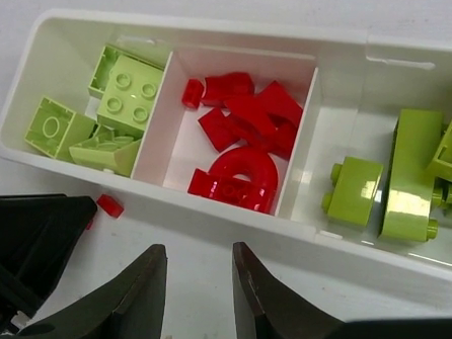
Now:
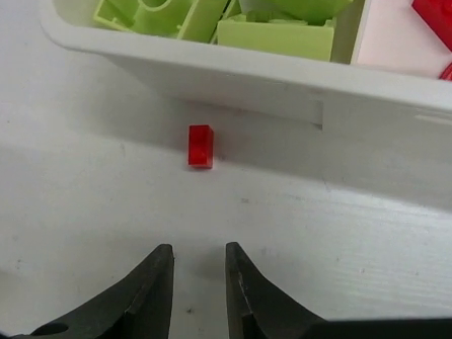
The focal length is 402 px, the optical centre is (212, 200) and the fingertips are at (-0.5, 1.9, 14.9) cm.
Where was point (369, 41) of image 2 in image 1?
[180, 143]
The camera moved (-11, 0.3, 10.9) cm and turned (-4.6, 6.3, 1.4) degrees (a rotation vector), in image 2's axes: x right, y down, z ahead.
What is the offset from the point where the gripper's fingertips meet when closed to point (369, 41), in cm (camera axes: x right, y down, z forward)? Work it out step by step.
Same point in image 1: (180, 143)
Lens distortion: small
Without the rotation = (180, 143) rotated by (4.6, -6.3, -1.4) degrees = (132, 110)
Parallax in x = 132 - 369 = -237 px
Pixels from centre = 132 - 212 = -80 px
Depth = (focal length * move right - pixels from centre * move ahead) / parallax = (402 * (-11) - (-80) * 10.9) / (-237) = (-4422 - (-872)) / (-237) = -3550 / (-237) = 15.0 cm
Right of the camera = (x - centre x) * depth / focal length = (369 - 212) * 15.0 / 402 = 5.9 cm
Down from the camera = (y - centre y) * depth / focal length = (41 - 200) * 15.0 / 402 = -5.9 cm
Offset = (right, down, depth) - fingertips = (5.9, -5.9, 15.0) - (-0.5, 1.9, 14.9) = (6.4, -7.8, 0.1) cm
If I closed now, would that point be between the fingertips? no
